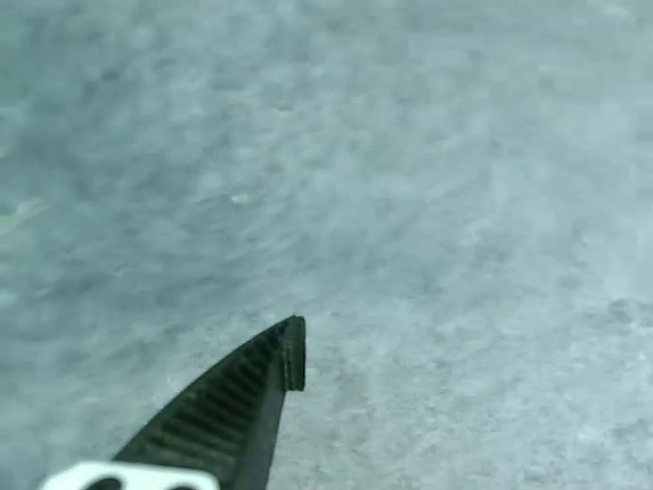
Input: Based on this photo, what's the distance between the point at 204,454 and the point at 78,398 in centimeters? Round it. Spell it out.
Output: nine centimetres
Input: Please determine whether the point at 204,454 is closer to the camera than the point at 78,398. True or false?
Output: true
Input: What is the distance between the camera and the point at 526,402 in centimeters? Round it. Spell it out.
Output: fifteen centimetres
